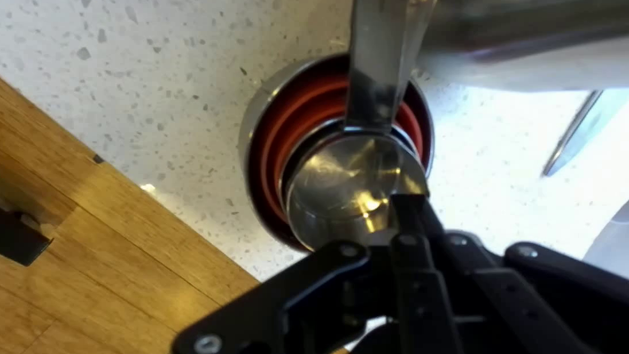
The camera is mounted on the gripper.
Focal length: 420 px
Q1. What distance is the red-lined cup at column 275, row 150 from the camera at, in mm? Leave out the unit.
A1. 170

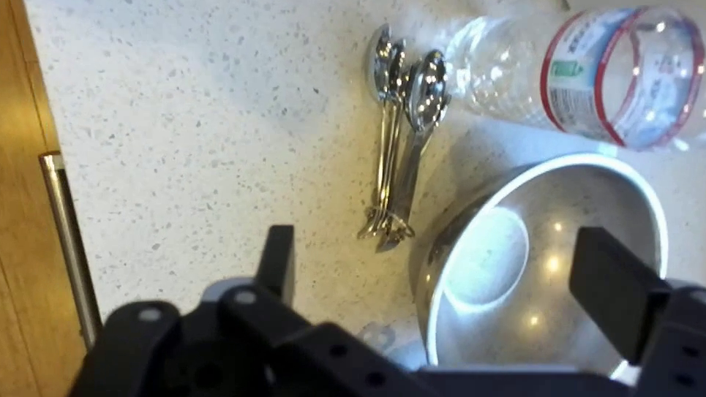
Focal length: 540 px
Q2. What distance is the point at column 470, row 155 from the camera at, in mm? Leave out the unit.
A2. 389

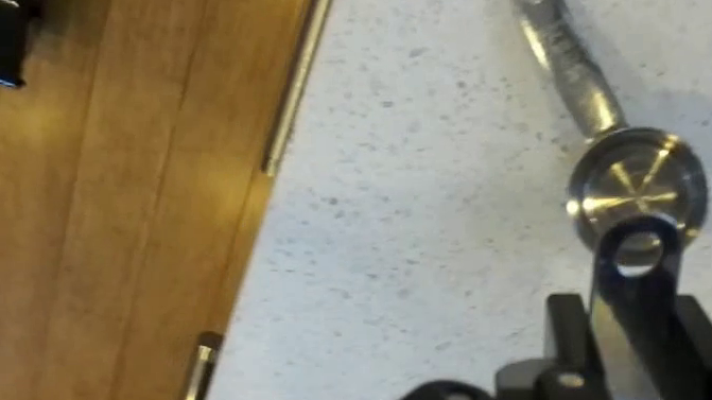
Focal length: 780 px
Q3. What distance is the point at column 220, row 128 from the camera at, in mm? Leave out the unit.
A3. 1396

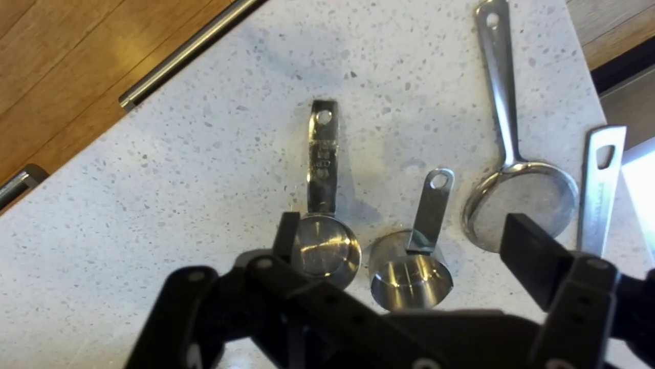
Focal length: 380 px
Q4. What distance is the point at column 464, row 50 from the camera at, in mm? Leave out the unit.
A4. 212

